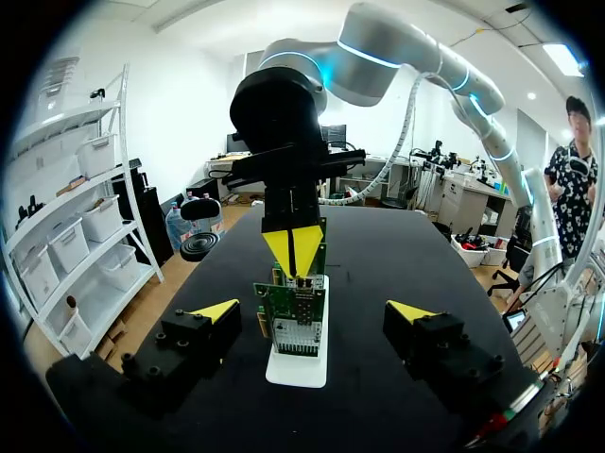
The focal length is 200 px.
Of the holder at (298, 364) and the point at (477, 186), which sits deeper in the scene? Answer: The point at (477, 186).
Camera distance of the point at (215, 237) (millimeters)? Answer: Close to 1280 millimeters.
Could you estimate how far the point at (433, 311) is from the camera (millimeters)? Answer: Roughly 300 millimeters.
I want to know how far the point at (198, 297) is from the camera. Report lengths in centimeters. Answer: Looks like 32.8 centimeters.
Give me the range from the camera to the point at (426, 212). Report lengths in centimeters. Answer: 257.4 centimeters or so.
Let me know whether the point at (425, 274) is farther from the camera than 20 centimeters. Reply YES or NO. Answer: YES
